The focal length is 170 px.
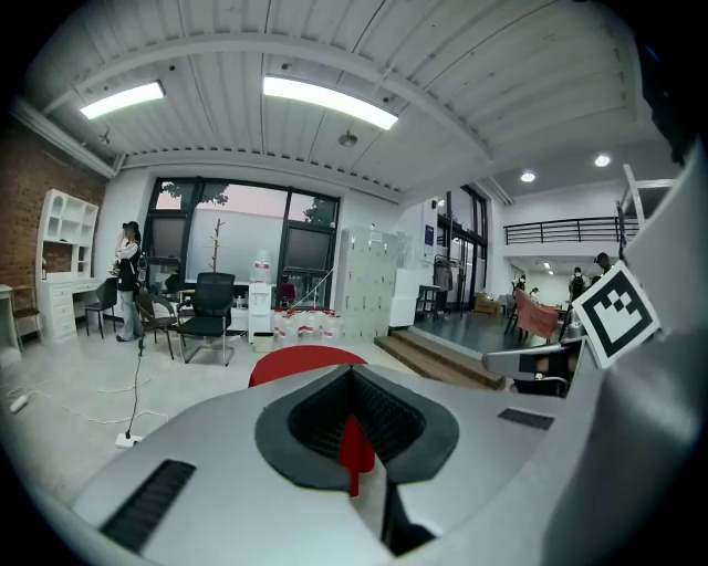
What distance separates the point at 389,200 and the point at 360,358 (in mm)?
3139

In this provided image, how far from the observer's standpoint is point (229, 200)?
2253mm

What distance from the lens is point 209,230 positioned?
216.4cm

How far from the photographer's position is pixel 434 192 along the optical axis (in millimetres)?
2365

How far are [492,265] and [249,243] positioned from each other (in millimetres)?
6900

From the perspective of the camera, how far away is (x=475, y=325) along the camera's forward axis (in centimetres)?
291.6

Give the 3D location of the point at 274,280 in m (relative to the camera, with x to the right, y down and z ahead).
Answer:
(-1.212, -0.091, 2.637)

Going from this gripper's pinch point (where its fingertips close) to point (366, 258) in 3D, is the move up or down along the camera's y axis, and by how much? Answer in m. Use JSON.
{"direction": "up", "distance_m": 0.465}

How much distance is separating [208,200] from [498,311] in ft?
24.777

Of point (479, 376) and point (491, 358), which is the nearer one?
point (491, 358)

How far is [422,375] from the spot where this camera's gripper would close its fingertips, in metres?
1.988

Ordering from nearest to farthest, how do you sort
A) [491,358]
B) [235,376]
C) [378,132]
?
[491,358] → [235,376] → [378,132]

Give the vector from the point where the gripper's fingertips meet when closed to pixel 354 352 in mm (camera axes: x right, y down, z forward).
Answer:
(85, 879, 2127)

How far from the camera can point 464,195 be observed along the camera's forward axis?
4.502 meters

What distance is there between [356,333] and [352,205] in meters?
2.180

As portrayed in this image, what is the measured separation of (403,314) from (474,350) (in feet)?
4.101

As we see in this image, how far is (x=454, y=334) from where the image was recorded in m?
2.349

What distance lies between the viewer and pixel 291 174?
2.277 metres

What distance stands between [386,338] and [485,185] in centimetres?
648.7

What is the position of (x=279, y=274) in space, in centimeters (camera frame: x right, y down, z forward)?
(-113.4, -18.2, 263.8)

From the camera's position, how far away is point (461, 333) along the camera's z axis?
2415mm

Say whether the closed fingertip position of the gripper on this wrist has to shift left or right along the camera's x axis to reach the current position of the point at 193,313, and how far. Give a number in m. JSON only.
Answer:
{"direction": "left", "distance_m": 1.793}

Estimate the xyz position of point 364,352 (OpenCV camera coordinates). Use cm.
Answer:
(23.4, 94.0, 224.8)

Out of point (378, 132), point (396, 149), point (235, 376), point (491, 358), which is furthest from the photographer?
point (396, 149)

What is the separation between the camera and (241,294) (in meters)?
2.482

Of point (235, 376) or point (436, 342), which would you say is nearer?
point (235, 376)

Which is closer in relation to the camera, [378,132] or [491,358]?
[491,358]
